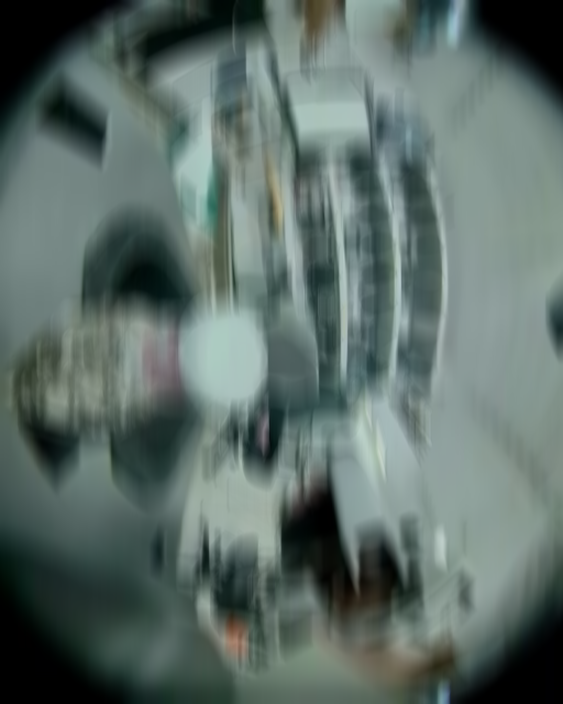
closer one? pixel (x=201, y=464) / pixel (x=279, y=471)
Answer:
pixel (x=201, y=464)
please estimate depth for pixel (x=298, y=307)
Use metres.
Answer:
1.23
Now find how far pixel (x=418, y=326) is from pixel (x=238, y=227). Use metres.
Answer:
1.98
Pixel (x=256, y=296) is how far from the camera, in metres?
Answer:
0.91
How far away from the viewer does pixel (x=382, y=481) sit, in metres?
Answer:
3.56
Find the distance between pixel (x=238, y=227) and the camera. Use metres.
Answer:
1.25
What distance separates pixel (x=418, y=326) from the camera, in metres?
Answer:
1.40
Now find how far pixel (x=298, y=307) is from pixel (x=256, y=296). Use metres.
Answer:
0.42
